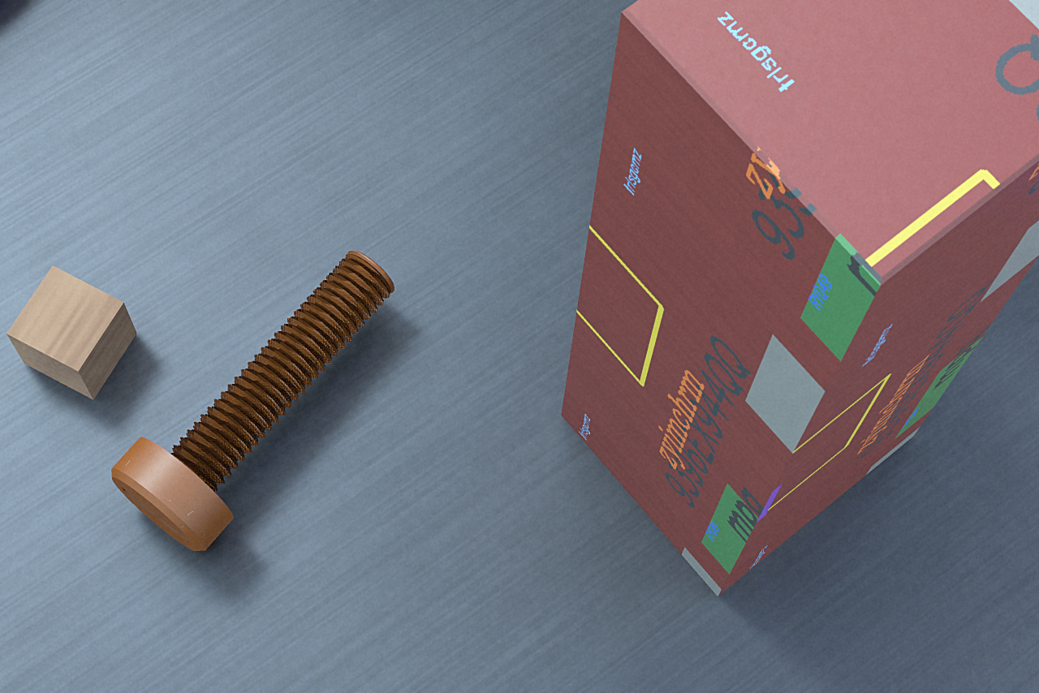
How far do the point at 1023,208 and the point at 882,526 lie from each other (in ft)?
0.570

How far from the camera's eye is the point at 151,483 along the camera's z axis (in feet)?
1.495

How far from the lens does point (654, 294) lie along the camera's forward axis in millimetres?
381

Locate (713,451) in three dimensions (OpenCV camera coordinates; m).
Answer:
(0.042, 0.023, 0.411)

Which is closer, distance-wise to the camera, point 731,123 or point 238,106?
point 731,123

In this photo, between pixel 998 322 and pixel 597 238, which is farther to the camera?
pixel 998 322

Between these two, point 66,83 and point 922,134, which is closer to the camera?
point 922,134

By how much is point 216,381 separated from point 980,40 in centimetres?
24.9

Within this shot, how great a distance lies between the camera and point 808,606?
1.576 feet

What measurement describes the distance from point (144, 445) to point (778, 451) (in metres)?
0.165

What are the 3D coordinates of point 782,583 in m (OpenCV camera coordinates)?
(0.066, 0.060, 0.482)

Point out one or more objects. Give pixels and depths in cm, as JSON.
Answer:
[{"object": "block", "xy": [72, 332], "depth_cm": 47.9}, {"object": "bolt", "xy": [248, 408], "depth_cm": 47.3}]

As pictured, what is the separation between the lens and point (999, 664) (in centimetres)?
47.6

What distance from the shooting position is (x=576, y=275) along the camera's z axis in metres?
0.511

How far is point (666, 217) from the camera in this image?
1.146 ft

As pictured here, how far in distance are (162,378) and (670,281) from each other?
178 millimetres

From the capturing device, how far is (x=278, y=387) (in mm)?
475

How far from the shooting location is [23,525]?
482 millimetres
